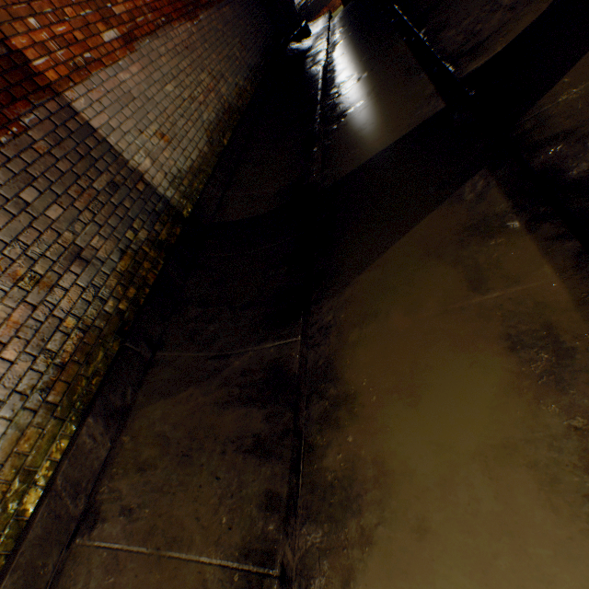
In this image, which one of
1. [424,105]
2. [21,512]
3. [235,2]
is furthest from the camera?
[235,2]

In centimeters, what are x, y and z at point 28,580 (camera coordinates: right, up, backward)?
(-147, -158, -163)

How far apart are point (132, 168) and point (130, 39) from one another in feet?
6.72

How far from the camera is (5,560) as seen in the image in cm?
165

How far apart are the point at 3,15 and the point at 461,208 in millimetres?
4133

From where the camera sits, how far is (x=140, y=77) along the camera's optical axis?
12.3 ft

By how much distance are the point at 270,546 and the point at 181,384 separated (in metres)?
1.31

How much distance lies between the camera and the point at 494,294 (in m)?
1.62

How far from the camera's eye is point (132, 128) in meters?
3.40

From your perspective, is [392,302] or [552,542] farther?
[392,302]

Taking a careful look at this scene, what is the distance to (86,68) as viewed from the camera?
3.11 metres

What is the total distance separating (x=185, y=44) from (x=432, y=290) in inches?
227

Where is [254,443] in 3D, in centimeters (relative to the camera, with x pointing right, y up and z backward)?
(-25, -92, -183)

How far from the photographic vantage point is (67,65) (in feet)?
9.63

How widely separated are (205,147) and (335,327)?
3746mm

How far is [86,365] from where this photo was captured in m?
2.27

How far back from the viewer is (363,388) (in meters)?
1.76

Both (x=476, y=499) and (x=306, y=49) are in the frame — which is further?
(x=306, y=49)

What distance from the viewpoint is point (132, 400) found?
2.35 metres

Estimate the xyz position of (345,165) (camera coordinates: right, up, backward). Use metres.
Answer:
(0.62, 1.56, -3.55)

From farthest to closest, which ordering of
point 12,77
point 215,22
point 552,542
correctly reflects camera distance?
point 215,22
point 12,77
point 552,542

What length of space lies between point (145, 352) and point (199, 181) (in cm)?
256

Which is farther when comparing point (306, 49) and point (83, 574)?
point (306, 49)
